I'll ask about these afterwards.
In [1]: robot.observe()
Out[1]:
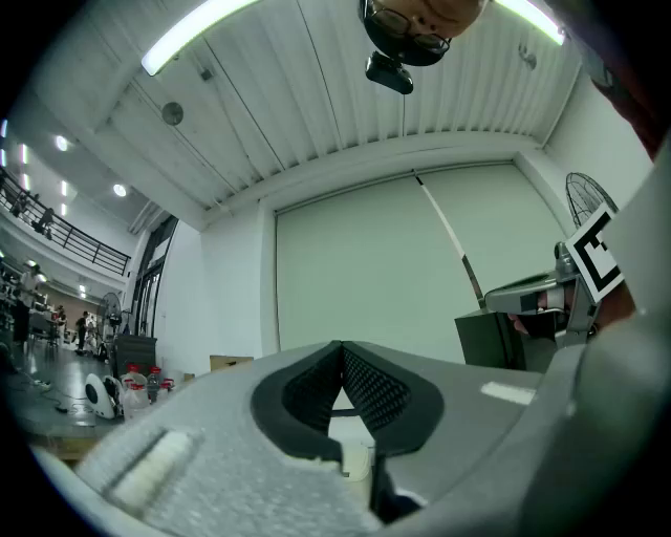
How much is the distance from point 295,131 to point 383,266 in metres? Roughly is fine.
1.6 metres.
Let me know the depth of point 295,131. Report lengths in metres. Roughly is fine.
1.3 metres.
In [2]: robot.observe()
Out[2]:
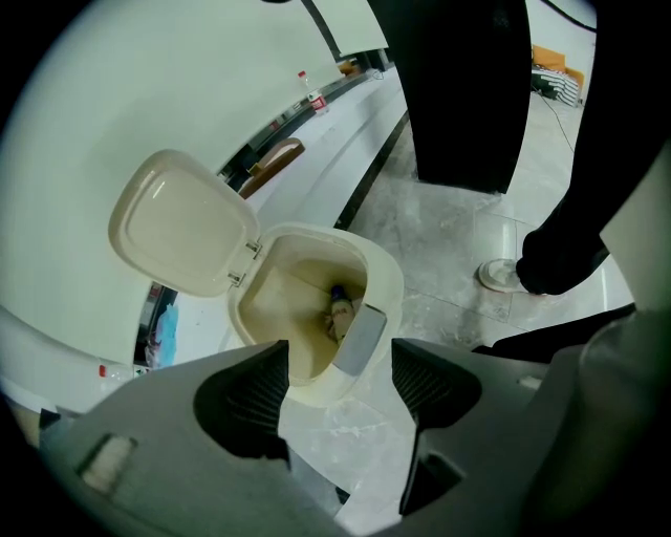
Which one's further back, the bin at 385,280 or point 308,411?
Point 308,411.
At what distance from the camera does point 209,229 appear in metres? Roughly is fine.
0.2 metres.
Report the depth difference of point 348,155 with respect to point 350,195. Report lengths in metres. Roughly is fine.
-0.1 metres.
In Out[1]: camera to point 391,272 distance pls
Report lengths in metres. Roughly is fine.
1.3 metres.
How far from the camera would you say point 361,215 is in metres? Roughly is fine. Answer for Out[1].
1.5 metres.
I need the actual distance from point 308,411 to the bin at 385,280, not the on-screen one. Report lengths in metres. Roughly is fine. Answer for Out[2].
0.6 metres.
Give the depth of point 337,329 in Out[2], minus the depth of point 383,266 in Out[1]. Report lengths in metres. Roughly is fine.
-0.9 metres.
